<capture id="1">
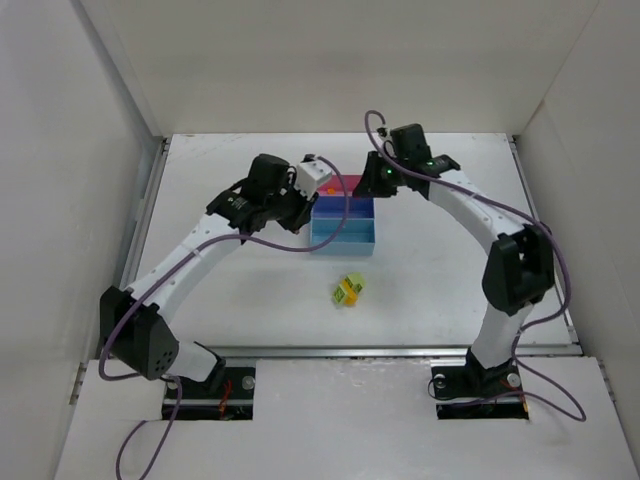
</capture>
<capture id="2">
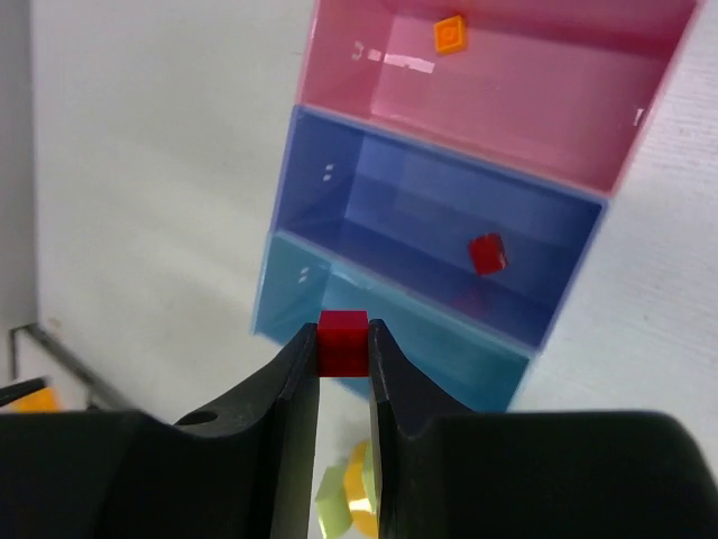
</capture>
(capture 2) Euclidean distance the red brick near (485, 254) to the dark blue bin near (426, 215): 5.0 centimetres.
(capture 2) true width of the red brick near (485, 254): 2.1 centimetres.
